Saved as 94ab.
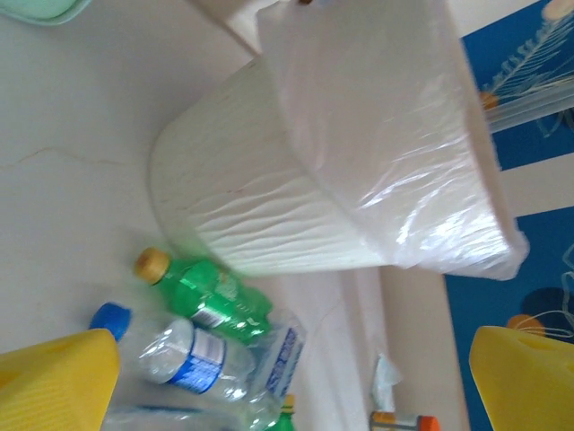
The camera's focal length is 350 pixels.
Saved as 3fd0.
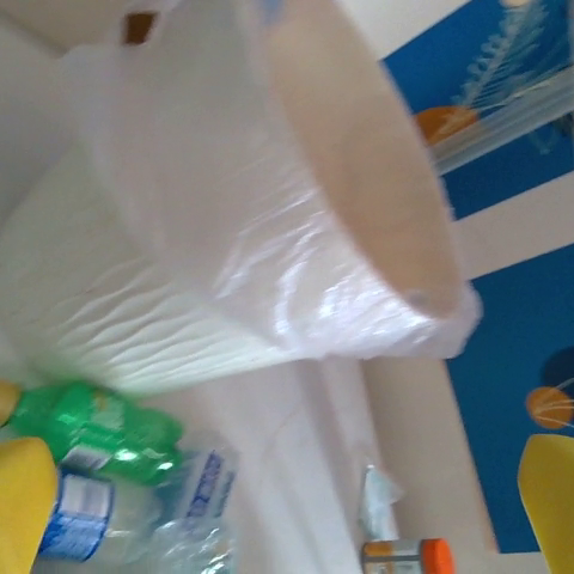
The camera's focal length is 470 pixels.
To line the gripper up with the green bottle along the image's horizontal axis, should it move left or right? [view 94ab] left
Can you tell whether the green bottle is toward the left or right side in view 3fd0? left
